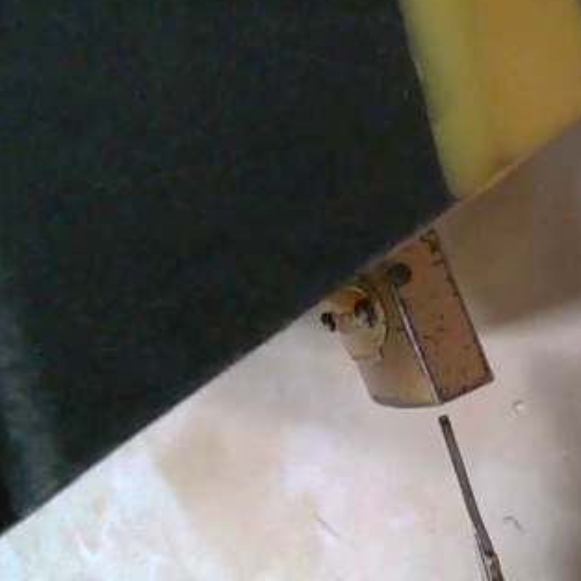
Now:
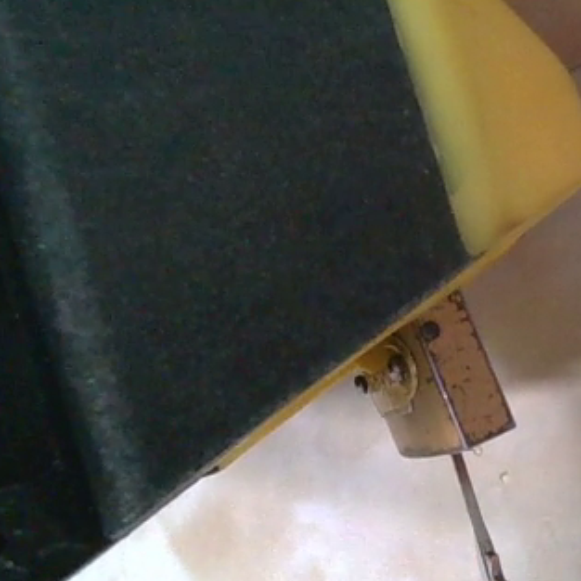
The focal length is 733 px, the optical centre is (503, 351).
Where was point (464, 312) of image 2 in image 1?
moved
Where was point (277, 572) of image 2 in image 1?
[268, 499]
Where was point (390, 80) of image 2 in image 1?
moved
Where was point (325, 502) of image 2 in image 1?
[320, 426]
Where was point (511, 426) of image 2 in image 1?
moved
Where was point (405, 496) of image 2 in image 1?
[407, 423]
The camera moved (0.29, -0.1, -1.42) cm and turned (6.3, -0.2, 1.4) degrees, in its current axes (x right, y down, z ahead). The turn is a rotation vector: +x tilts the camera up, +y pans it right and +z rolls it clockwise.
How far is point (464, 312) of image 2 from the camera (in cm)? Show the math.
Match in image 1: it moved, so can't triangulate
Estimated depth: about 9.1 cm
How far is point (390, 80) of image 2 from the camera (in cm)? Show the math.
Match in image 1: it moved, so can't triangulate
Estimated depth: about 6.5 cm
